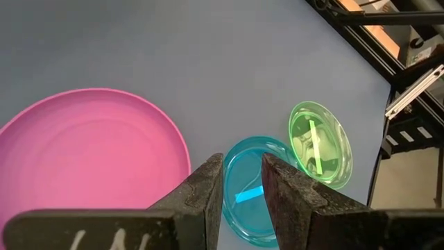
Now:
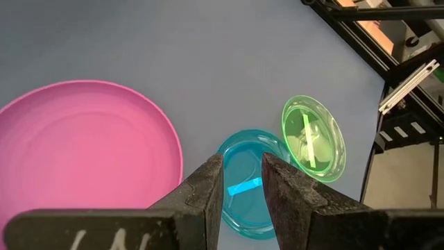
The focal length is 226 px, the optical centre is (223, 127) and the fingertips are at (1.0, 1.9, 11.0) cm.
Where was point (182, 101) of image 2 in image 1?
[189, 107]
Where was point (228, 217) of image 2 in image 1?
[237, 226]
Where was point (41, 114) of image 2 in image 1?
[51, 122]
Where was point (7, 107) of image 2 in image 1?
[18, 117]
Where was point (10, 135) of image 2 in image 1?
[21, 143]
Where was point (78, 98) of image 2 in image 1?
[87, 106]
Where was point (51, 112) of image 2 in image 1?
[61, 120]
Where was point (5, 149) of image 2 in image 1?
[18, 156]
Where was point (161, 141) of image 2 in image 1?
[169, 147]
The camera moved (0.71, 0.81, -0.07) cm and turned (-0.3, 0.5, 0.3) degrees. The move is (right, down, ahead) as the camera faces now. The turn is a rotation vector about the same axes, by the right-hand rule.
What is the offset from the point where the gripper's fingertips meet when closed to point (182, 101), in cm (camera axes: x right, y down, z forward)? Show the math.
Match in image 1: (189, 107)
Lens distortion: small
Corrected for the turn = (189, 107) rotated by (0.3, -0.5, -0.3) degrees = (187, 106)
Shift in x = 187 - 182 = 5 px, too small to triangulate
Depth ~ 31.8 cm
Right of the camera = (x - centre x) * depth / focal length = (182 - 223) * 31.8 / 226 = -5.8 cm
Down from the camera = (y - centre y) * depth / focal length = (101 - 127) * 31.8 / 226 = -3.7 cm
Offset = (right, down, depth) - fingertips = (-5.8, -3.7, 31.8) - (1.0, 1.9, 11.0) = (-6.8, -5.6, 20.8) cm
Between the fingers? no
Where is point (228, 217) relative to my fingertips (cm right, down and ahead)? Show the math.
Match in image 1: (237, 226)
Lens distortion: small
Corrected for the turn = (237, 226) rotated by (0.3, -0.5, -0.3) degrees = (236, 224)
Shift in x = 236 - 228 = 8 px, too small to triangulate
Depth ~ 28.7 cm
Right of the camera = (x - centre x) * depth / focal length = (228 - 223) * 28.7 / 226 = 0.6 cm
Down from the camera = (y - centre y) * depth / focal length = (217 - 127) * 28.7 / 226 = 11.4 cm
Offset = (right, down, depth) - fingertips = (0.6, 11.4, 28.7) - (1.0, 1.9, 11.0) = (-0.4, 9.5, 17.7) cm
Between the fingers? no
